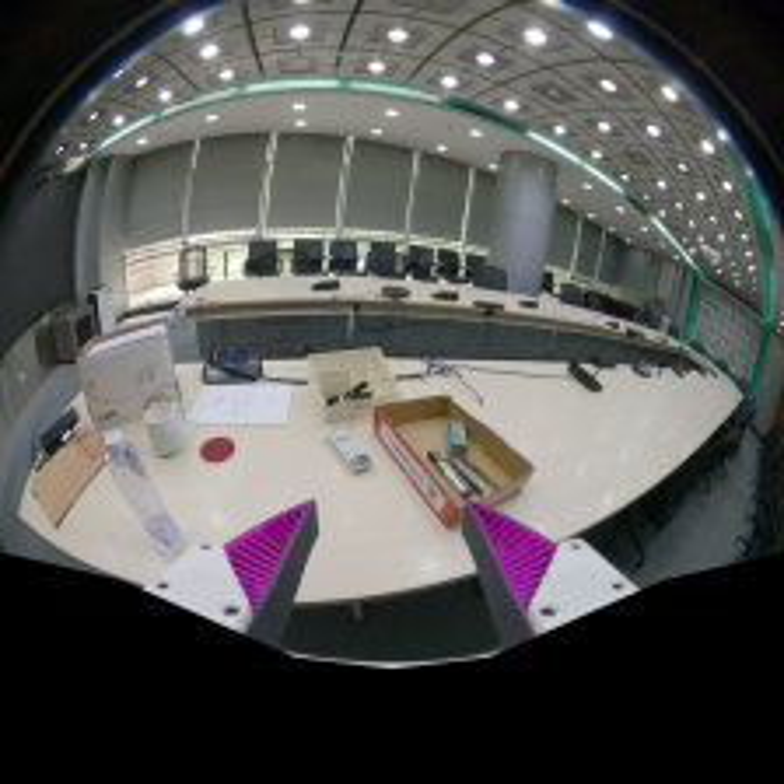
Q: Which half of the picture (left or right) would you mask so that the part of the white box near (145, 362) stays visible?
A: Right
Q: The white box near (145, 362) sits toward which compass direction, west or east, if this photo was taken with the camera level and looking south?
A: East
Q: In photo terms, if a rope tied to the red disc near (215, 449) is pulled rightwards, does the red disc near (215, 449) move away from the centre or toward the centre?
A: Toward the centre
